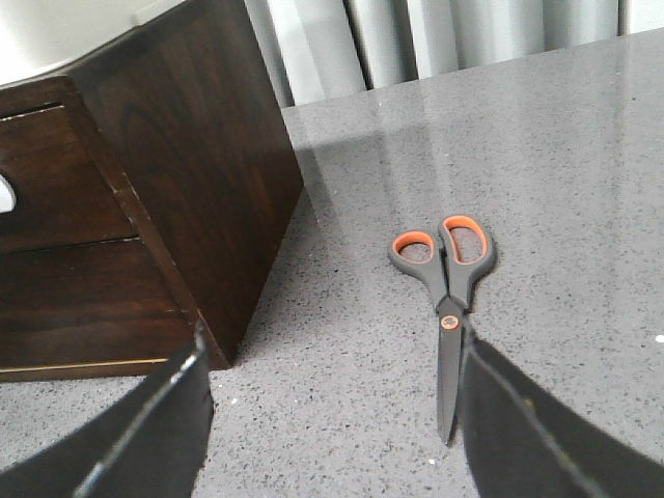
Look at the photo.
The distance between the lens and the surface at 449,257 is 369 millimeters.
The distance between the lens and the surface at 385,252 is 411 millimeters.
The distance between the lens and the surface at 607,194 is 396 millimeters.
